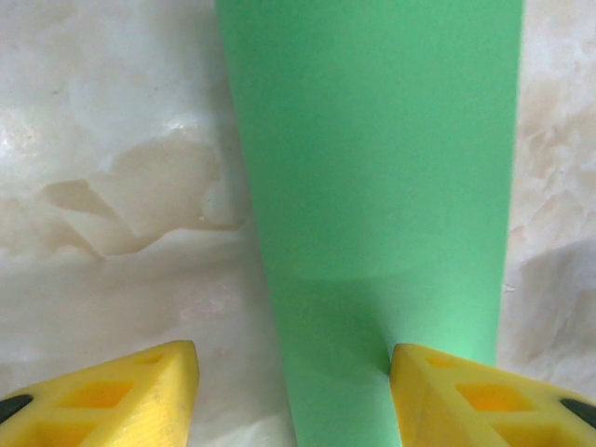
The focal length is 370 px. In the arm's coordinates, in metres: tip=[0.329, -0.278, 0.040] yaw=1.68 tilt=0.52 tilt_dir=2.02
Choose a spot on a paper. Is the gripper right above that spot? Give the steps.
Paper: at (373, 186)
Where the gripper would land: (256, 315)
Error right in the image: about 0.024 m
Error up in the image: about 0.043 m
Image right, in the arm's axes = (cos(yaw), sin(yaw)) = (cos(1.68), sin(1.68)) = (-0.109, 0.994)
Image up, in the arm's axes = (-sin(yaw), cos(yaw)) = (-0.994, -0.109)
Move = error right * image right + error up * image up = 0.024 * (-0.109, 0.994) + 0.043 * (-0.994, -0.109) = (-0.045, 0.019) m
New position = tip + move = (0.329, -0.278) + (-0.045, 0.019) = (0.284, -0.259) m
Length of the move = sqrt((-0.045)^2 + 0.019^2) = 0.049 m
Lined up (within 0.02 m)? 0.049 >= 0.02, so no
